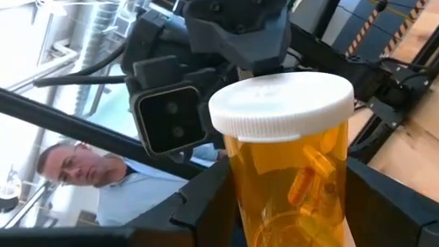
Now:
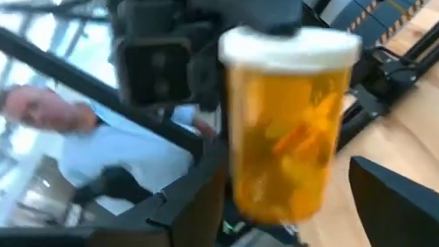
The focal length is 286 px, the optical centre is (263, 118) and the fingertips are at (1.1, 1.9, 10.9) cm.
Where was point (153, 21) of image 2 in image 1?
[163, 74]
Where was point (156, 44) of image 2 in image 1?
[167, 93]
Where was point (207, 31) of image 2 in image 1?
[210, 75]
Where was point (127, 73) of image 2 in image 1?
[144, 125]
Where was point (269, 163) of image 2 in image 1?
[283, 213]
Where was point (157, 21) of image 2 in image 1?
[166, 73]
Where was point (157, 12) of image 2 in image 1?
[165, 66]
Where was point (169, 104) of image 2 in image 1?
[185, 147]
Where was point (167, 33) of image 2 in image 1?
[176, 83]
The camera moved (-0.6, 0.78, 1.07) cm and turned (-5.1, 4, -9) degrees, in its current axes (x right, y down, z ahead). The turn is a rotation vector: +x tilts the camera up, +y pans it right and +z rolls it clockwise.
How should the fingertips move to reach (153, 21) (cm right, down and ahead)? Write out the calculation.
Same point in image 1: (163, 74)
Lens distortion: too large to triangulate
Depth by eye ≈ 17.6 cm
Right of the camera = (x - centre x) · depth / focal length = (153 - 263) · 17.6 / 286 = -6.8 cm
Down from the camera = (y - centre y) · depth / focal length = (21 - 118) · 17.6 / 286 = -6.0 cm
From the fingertips = (right, down, depth) - fingertips = (-6.8, -6.0, 17.6) - (1.1, 1.9, 10.9) = (-7.9, -7.9, 6.7) cm
Is that point where the fingertips would close? no
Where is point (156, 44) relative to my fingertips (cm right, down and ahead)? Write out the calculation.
Same point in image 1: (167, 93)
Lens distortion: too large to triangulate
Depth by eye ≈ 17.4 cm
Right of the camera = (x - centre x) · depth / focal length = (156 - 263) · 17.4 / 286 = -6.5 cm
Down from the camera = (y - centre y) · depth / focal length = (44 - 118) · 17.4 / 286 = -4.5 cm
From the fingertips = (right, down, depth) - fingertips = (-6.5, -4.5, 17.4) - (1.1, 1.9, 10.9) = (-7.6, -6.4, 6.5) cm
Is that point where the fingertips would close? no
